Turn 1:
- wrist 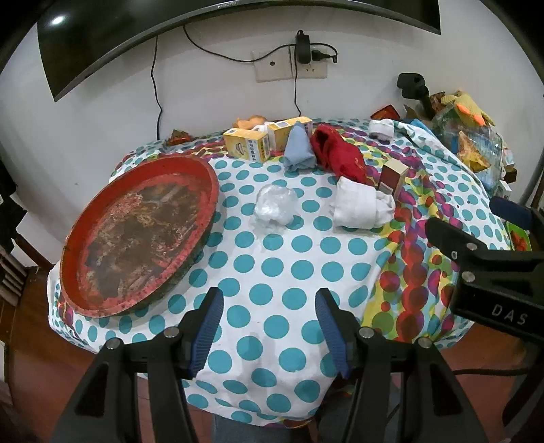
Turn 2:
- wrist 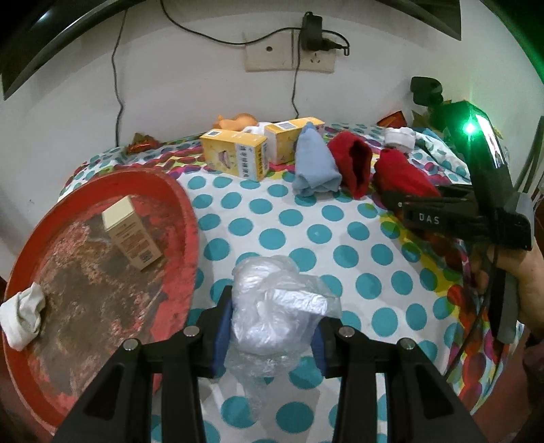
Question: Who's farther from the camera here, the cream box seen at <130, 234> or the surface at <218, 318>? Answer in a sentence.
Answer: The more distant is the cream box seen at <130, 234>.

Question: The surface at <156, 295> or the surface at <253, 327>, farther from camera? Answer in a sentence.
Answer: The more distant is the surface at <156, 295>.

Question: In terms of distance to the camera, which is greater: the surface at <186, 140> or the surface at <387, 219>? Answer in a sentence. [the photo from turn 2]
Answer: The surface at <186, 140> is more distant.

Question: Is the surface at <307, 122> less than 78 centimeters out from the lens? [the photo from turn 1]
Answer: Yes

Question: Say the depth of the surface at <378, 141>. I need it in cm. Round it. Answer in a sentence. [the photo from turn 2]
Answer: I'd say 34 centimeters.

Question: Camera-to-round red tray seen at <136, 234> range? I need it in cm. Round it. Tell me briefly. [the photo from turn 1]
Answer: 29 centimeters from the camera.

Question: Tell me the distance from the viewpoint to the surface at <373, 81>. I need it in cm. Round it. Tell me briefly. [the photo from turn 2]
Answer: Approximately 32 centimeters.

